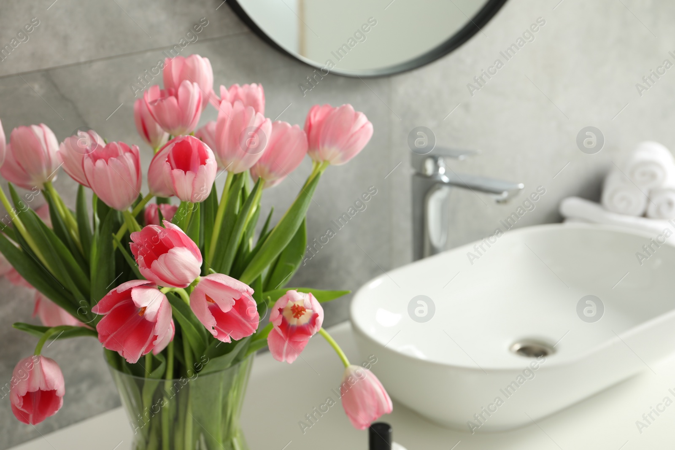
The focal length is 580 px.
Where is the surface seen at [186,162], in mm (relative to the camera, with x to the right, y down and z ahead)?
(-110, -46, 423)

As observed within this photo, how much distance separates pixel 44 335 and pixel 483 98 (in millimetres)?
878

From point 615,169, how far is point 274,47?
86 centimetres

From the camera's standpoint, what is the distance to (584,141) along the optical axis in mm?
1321

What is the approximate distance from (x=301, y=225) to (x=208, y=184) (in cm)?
17

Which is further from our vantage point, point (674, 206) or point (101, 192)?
point (674, 206)

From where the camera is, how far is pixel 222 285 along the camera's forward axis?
387mm

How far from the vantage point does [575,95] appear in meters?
1.25

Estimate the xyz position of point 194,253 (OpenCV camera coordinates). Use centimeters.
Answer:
(-9, 2, 38)

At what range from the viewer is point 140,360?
0.53m

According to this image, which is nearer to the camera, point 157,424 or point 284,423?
point 157,424

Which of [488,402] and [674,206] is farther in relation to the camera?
[674,206]

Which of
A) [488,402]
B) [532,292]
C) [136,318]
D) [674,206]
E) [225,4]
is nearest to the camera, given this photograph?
[136,318]

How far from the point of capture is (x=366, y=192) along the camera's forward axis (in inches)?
38.9

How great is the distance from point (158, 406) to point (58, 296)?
14cm

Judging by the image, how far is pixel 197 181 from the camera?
0.42m

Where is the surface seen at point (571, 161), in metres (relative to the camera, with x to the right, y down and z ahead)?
(0.52, -0.14, 1.30)

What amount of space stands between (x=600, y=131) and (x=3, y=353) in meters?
1.25

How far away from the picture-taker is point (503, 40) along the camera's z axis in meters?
1.09

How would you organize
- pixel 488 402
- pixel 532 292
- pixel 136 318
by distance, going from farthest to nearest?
pixel 532 292 → pixel 488 402 → pixel 136 318

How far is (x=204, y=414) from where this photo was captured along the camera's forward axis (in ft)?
1.73

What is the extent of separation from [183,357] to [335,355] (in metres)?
0.43

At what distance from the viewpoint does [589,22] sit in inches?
47.9
